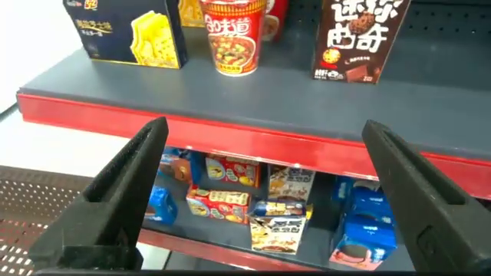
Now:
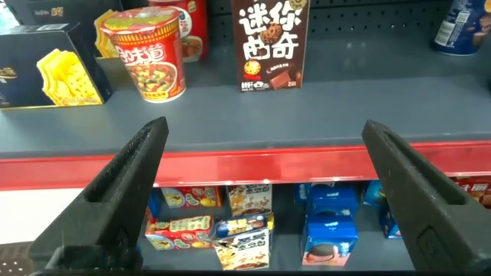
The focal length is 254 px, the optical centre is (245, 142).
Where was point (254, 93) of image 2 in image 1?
[325, 81]
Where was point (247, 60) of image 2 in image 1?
[328, 47]
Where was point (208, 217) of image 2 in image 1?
[246, 194]
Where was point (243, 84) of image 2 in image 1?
[317, 71]
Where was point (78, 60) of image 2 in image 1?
[168, 23]
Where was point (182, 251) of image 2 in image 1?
[215, 220]
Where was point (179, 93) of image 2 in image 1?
[251, 70]
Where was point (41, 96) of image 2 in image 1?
[128, 53]
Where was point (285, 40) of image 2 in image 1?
[374, 32]
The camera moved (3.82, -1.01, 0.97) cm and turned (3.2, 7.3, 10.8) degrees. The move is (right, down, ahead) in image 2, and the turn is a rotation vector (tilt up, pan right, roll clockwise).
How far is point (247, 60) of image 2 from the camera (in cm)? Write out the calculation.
In image 1: (328, 47)
Lens distortion: small
Corrected for the turn = (328, 47) rotated by (-3.2, -7.3, -10.8) degrees = (276, 55)
Parallax in x = 276 - 247 = 29 px
Pixels from centre = 276 - 245 = 31 px
Depth = (focal length × move right - pixels from centre × move ahead) / parallax = (254 × 3.82 - 31 × 0.97) / 29 = (970.28 - 30.07) / 29 = 940.21 / 29 = 32.4 cm
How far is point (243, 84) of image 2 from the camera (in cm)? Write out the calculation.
In image 1: (317, 71)
Lens distortion: small
Corrected for the turn = (317, 71) rotated by (-3.2, -7.3, -10.8) degrees = (270, 79)
Parallax in x = 270 - 243 = 27 px
Pixels from centre = 270 - 245 = 25 px
Depth = (focal length × move right - pixels from centre × move ahead) / parallax = (254 × 3.82 - 25 × 0.97) / 27 = (970.28 - 24.25) / 27 = 946.03 / 27 = 35.0 cm
